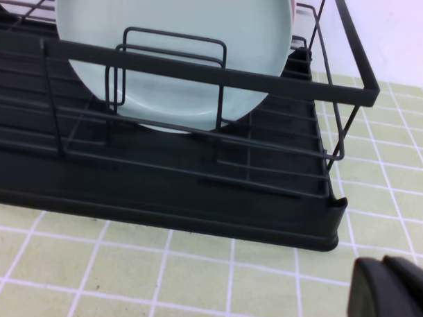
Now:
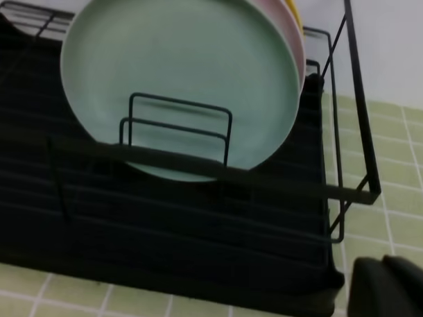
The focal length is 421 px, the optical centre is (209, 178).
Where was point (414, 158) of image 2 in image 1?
[404, 122]
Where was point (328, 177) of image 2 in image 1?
[323, 136]
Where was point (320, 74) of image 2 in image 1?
[307, 47]
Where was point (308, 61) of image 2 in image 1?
[295, 36]
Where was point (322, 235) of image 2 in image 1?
[320, 175]
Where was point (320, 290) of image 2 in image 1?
[323, 218]
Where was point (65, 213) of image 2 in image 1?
[59, 152]
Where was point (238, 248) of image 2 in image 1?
[237, 187]
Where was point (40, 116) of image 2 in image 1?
[33, 79]
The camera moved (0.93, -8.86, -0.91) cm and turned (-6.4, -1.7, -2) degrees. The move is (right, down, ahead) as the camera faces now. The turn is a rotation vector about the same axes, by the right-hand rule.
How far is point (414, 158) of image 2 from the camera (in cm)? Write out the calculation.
In image 1: (404, 122)
Lens distortion: small
With the camera's turn undone = (404, 122) rotated by (6.4, 1.7, 2) degrees = (426, 79)
Parallax in y = 79 - 158 = -79 px
Pixels from centre = 79 - 178 = -99 px
Depth = (focal length · move down - pixels from centre · move ahead) / parallax = (421 · (-8.86) - (-99) · (-0.91)) / (-79) = (-3730.06 - 90.09) / (-79) = -3820.15 / (-79) = 48.4 cm
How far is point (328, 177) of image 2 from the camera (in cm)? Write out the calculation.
In image 1: (323, 136)
Lens distortion: small
With the camera's turn undone = (323, 136) rotated by (6.4, 1.7, 2) degrees = (341, 92)
Parallax in y = 92 - 177 = -85 px
Pixels from centre = 92 - 178 = -86 px
Depth = (focal length · move down - pixels from centre · move ahead) / parallax = (421 · (-8.86) - (-86) · (-0.91)) / (-85) = (-3730.06 - 78.26) / (-85) = -3808.32 / (-85) = 44.8 cm
